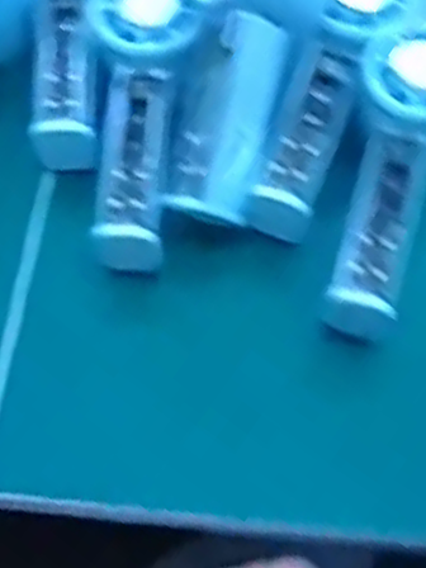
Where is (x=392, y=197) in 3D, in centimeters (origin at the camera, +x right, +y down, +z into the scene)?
(8.5, -4.1, 42.8)

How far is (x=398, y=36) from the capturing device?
458 millimetres

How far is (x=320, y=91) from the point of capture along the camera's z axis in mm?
467

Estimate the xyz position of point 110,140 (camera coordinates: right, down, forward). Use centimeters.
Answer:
(-5.1, -7.2, 45.3)

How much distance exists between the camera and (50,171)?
18.92 inches

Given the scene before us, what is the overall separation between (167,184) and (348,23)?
0.124 metres

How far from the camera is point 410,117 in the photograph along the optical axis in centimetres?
43.4

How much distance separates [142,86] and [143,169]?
47 mm

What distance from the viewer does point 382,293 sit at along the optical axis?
1.349 ft

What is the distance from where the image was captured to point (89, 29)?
0.466 metres

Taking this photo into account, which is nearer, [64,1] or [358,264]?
[358,264]

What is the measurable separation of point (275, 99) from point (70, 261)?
0.134 m

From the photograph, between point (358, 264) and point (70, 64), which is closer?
point (358, 264)

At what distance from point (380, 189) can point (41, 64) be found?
0.623ft

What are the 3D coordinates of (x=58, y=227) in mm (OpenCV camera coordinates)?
(-80, -29, 468)

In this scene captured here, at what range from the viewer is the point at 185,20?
45.5 cm

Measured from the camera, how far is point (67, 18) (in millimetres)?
478

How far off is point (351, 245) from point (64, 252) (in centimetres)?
14.9

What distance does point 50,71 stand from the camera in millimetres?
474

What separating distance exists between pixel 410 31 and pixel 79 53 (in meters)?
0.169
